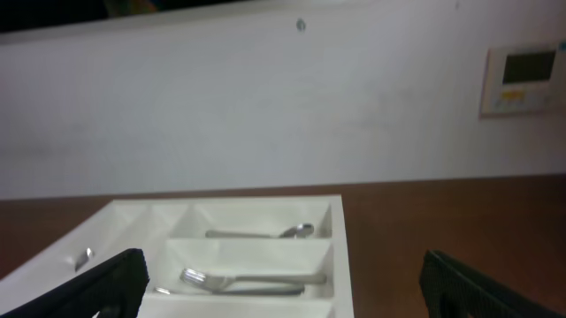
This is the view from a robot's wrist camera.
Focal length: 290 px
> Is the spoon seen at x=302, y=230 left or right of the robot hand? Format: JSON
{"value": "right"}
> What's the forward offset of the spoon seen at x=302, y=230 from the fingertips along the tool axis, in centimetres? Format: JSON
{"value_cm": 28.6}
